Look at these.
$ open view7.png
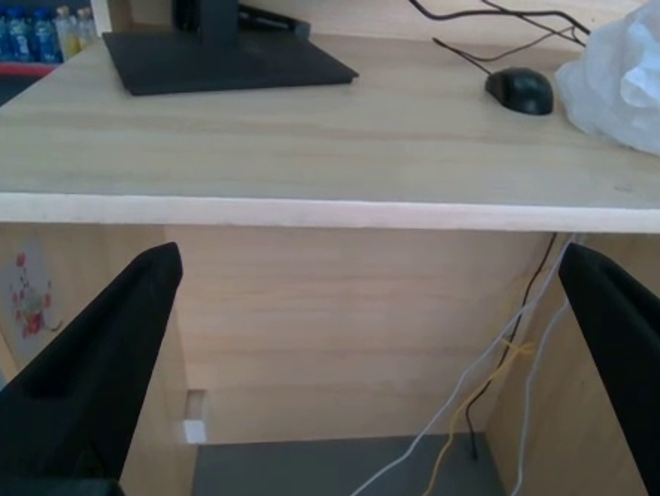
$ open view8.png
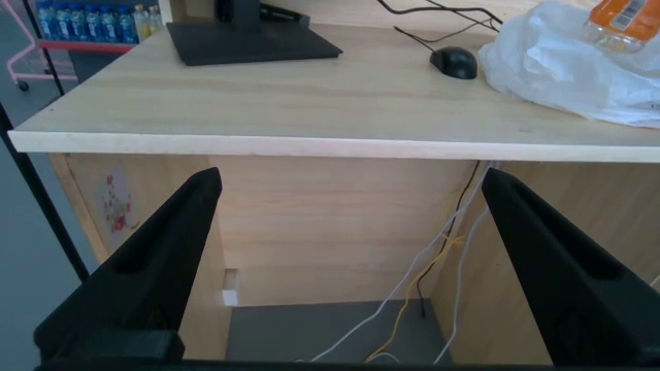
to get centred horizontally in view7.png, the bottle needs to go right.
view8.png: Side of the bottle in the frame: right.
